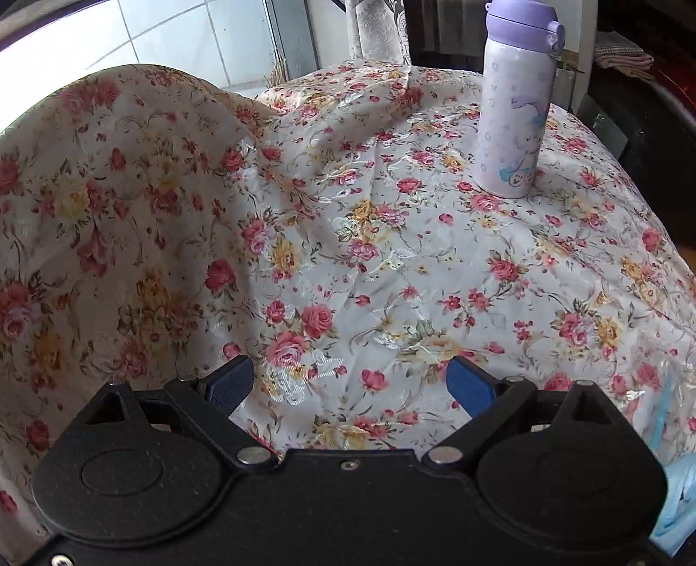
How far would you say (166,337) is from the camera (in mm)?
189

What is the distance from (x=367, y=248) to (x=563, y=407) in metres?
0.199

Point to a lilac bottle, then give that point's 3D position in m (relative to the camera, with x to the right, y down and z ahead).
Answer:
(513, 109), at (0.130, -0.139, 0.208)

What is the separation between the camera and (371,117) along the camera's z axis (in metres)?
0.352

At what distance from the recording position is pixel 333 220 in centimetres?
28.0

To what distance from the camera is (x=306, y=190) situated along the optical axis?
31.4cm

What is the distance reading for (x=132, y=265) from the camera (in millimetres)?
166

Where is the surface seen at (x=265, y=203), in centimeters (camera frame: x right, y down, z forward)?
(-6.8, -6.4, 24.7)

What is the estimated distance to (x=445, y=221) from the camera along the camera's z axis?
26.1 cm

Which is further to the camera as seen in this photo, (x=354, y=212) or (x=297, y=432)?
(x=354, y=212)

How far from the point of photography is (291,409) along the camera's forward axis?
18.4 centimetres

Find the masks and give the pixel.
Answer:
[679, 492]

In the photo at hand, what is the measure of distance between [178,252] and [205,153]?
0.093 meters

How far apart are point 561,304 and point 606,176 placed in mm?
207

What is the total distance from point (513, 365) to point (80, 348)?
0.249 metres

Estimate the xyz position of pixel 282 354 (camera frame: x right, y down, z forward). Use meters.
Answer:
(-0.046, 0.047, 0.210)

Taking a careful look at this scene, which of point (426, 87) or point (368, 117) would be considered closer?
point (368, 117)

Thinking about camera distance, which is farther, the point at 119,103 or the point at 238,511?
the point at 119,103

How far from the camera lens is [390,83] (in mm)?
380
